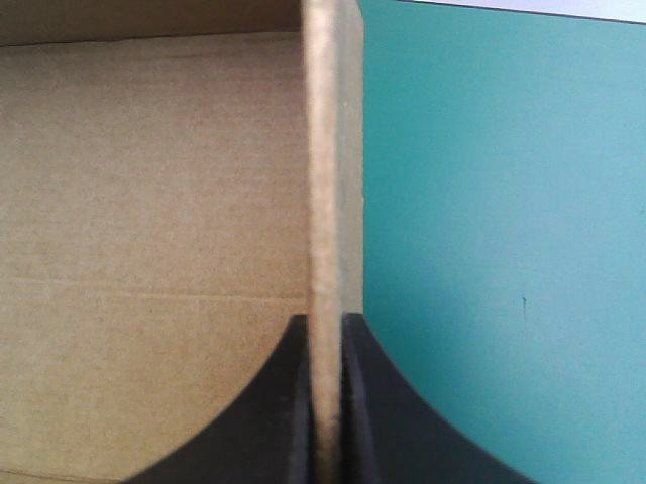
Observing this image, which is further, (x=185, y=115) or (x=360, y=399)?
(x=185, y=115)

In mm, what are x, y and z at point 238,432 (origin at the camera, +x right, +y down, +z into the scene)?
(-12, 30, 71)

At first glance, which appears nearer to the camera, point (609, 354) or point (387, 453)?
point (387, 453)

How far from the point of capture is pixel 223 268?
171 mm

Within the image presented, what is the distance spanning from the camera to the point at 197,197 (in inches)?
6.68

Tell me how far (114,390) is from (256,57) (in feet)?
0.421

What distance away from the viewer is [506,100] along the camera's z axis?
0.369m

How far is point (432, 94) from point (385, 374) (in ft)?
1.107

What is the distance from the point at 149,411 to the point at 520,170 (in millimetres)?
276

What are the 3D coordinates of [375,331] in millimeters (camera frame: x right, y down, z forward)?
(37, 76, 338)

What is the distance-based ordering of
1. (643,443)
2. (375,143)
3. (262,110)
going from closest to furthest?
(262,110)
(643,443)
(375,143)

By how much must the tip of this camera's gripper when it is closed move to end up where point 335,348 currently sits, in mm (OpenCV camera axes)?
(1, -10, -37)

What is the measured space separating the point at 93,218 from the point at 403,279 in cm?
22.1

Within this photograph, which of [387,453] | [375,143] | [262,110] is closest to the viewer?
[387,453]

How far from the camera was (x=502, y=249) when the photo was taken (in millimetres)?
329

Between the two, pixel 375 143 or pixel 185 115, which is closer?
pixel 185 115

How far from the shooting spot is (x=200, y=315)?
0.174 m

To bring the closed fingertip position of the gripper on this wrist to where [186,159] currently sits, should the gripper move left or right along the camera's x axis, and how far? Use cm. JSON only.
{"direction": "left", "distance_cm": 4.7}

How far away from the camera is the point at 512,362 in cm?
30.2

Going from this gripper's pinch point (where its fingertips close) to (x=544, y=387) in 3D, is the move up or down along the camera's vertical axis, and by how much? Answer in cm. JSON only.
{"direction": "down", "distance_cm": 6.6}

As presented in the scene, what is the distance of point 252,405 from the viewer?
0.259 ft

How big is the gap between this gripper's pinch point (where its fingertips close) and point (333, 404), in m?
0.034

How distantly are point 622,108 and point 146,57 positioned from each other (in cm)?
30.8

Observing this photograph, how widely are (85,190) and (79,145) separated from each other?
16mm

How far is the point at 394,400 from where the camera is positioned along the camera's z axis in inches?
3.22

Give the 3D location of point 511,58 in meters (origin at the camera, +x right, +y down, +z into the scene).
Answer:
(0.143, -0.121, 0.380)

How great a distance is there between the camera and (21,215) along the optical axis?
7.20 inches
